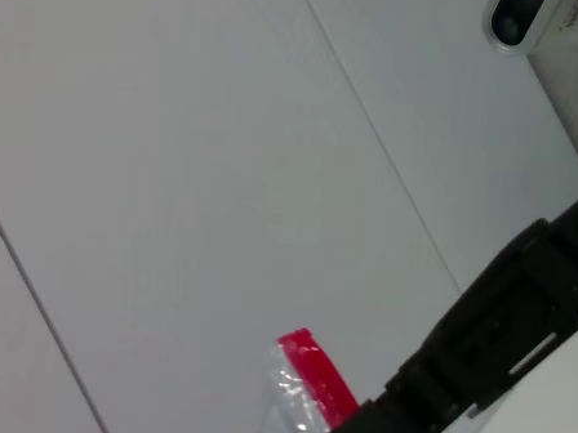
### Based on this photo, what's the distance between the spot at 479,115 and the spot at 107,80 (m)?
0.368

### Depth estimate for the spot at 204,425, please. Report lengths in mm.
455

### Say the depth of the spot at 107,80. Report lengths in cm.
48.1

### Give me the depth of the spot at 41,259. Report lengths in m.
0.420

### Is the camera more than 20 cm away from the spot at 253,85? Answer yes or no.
Yes.

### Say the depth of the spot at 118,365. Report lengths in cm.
43.1

